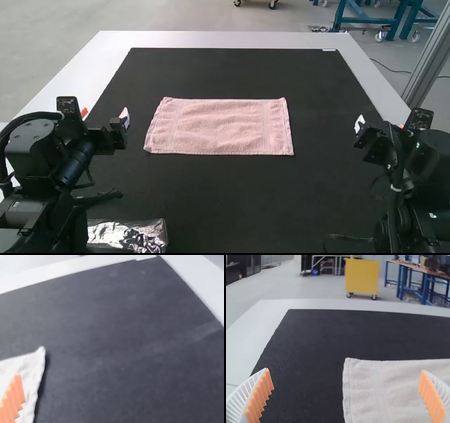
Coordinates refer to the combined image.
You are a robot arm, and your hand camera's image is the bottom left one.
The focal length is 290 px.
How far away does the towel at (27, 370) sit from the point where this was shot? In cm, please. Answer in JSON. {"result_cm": 47.5}
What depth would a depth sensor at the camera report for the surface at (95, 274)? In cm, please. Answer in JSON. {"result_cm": 84.1}
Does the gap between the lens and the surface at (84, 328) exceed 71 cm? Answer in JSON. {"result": false}
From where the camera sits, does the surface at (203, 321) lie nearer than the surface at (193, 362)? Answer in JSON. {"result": false}
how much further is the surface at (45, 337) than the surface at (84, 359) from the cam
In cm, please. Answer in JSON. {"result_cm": 9.6}
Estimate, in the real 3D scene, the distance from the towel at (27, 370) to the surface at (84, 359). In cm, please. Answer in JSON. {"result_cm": 10.4}
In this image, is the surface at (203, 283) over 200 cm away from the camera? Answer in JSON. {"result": false}
